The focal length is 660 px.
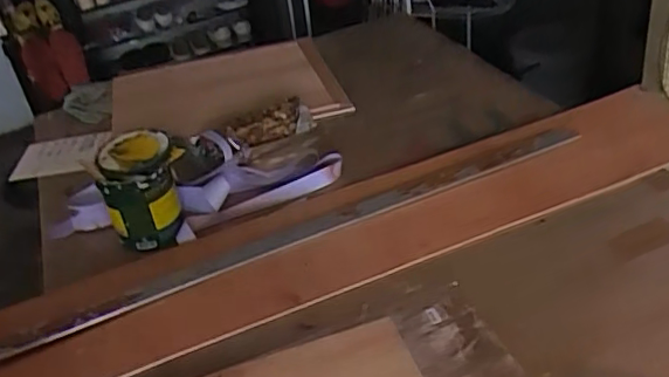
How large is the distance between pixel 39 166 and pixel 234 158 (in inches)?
15.02

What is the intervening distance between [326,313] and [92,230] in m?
0.442

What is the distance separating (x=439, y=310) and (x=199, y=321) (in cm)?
30.8

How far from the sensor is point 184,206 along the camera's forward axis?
1043mm

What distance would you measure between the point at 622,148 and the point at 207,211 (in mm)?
654

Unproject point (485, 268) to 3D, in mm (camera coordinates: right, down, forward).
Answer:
(198, 105, 864)

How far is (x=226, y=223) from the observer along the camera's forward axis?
101.0 centimetres

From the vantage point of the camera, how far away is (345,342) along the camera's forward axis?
787 millimetres

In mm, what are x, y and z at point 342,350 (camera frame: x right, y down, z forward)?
(9, 190, 773)

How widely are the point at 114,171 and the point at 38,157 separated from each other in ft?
1.334

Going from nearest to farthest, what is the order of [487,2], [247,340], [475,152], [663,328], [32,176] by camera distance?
[663,328], [247,340], [475,152], [32,176], [487,2]

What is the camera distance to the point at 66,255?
104.4 cm

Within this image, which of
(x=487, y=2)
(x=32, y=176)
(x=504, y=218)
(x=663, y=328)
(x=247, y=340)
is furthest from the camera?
(x=487, y=2)

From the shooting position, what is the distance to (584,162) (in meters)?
1.008

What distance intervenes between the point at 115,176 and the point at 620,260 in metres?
0.696

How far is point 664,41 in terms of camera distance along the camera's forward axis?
1.364 m

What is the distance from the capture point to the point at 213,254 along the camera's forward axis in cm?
95.9

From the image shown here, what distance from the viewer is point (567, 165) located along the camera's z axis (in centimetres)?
100.6

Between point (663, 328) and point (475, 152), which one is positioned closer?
point (663, 328)

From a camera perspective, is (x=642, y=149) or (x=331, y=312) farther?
(x=642, y=149)

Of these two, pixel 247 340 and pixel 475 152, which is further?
pixel 475 152

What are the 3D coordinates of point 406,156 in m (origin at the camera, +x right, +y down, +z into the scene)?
(0.131, -0.059, 1.205)

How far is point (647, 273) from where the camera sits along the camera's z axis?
830mm
